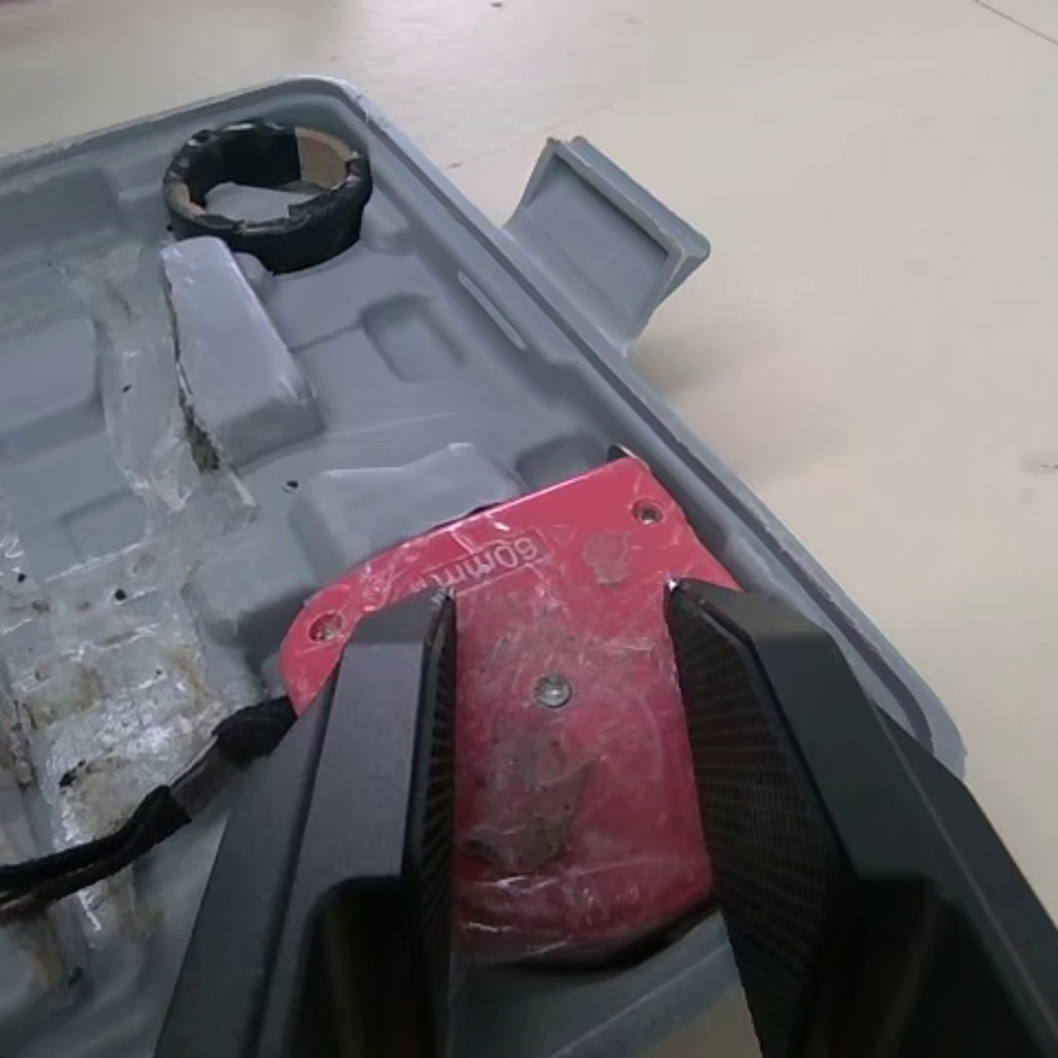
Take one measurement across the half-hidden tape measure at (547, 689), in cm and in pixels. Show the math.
Actual span ≈ 5.5 cm
Edges: (432, 531), (700, 900)
Span in the image = √((700 − 432)² + (900 − 531)²) = 456 px
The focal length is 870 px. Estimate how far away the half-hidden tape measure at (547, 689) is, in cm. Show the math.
Depth = focal length × actual span / span in the image = 870 × 5.5 / 456 = 10.5 cm
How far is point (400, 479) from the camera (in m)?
0.13
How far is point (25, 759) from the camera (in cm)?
11.1
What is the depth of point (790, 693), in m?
0.07
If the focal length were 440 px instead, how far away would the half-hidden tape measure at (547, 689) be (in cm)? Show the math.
Depth = focal length × actual span / span in the image = 440 × 5.5 / 456 = 5.3 cm
